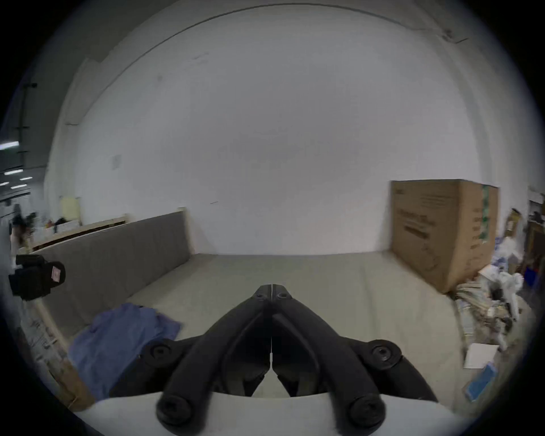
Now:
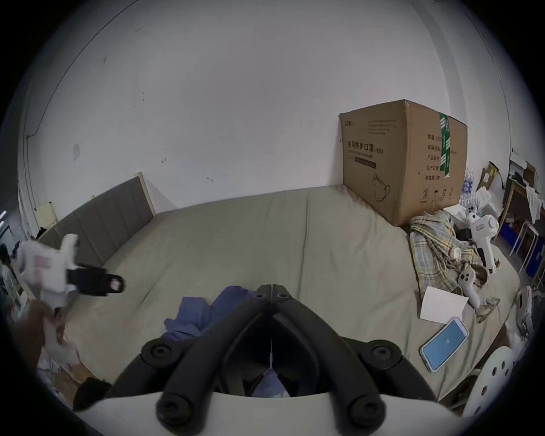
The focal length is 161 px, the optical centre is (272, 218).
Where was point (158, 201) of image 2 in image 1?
[199, 241]
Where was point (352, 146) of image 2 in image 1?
[402, 214]
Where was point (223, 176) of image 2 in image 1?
[275, 231]
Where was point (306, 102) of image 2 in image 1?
[363, 168]
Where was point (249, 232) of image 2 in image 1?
[312, 300]
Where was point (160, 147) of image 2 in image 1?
[211, 188]
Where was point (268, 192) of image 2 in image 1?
[317, 254]
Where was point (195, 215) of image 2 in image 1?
[243, 267]
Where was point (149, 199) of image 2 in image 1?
[189, 237]
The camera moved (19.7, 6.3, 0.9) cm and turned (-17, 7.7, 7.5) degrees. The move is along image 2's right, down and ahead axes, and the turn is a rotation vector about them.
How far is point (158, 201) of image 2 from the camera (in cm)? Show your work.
Match in image 1: (199, 241)
Lens distortion: too large to triangulate
Depth ~ 109.3 cm
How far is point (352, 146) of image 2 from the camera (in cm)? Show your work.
Match in image 1: (402, 214)
Lens distortion: too large to triangulate
Depth ~ 81.6 cm
